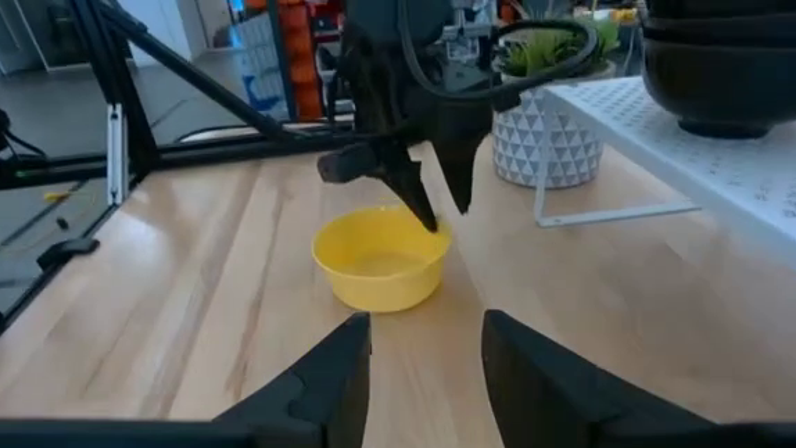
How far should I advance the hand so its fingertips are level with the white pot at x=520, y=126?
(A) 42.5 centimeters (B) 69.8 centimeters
(A) 42.5 centimeters
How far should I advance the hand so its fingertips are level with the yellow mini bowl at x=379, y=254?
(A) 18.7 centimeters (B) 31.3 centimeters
(B) 31.3 centimeters
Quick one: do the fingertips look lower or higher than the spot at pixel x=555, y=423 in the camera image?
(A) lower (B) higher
(B) higher
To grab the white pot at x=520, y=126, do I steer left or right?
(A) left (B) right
(B) right
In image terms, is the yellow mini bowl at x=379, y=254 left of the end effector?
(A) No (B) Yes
(B) Yes
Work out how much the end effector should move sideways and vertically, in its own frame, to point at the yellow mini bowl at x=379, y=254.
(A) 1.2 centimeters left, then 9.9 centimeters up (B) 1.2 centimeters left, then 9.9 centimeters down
(B) 1.2 centimeters left, then 9.9 centimeters down
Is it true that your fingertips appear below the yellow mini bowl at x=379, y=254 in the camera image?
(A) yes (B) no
(A) yes
